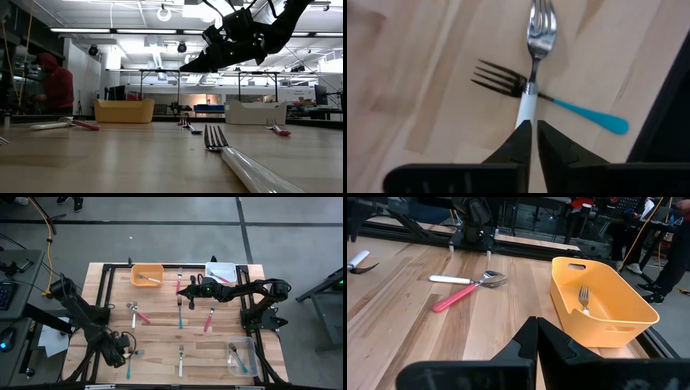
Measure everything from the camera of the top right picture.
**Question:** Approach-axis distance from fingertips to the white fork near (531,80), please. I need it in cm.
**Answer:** approximately 5.4 centimetres

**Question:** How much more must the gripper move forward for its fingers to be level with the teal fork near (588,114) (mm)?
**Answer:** approximately 65 millimetres

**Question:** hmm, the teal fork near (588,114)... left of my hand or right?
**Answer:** right

